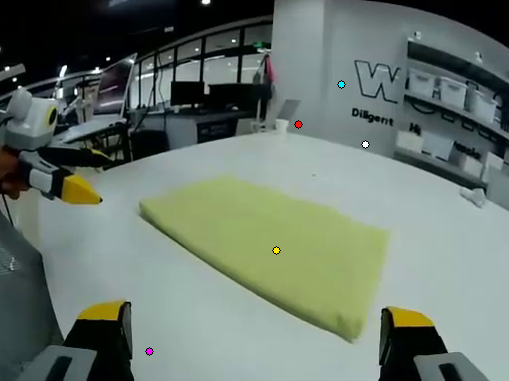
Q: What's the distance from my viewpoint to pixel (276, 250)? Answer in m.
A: 0.27 metres
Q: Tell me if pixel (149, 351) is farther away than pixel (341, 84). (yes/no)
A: no
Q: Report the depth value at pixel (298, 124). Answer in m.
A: 2.63 metres
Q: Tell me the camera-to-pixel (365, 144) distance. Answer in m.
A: 2.39 metres
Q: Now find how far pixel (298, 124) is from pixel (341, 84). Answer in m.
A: 0.77 metres
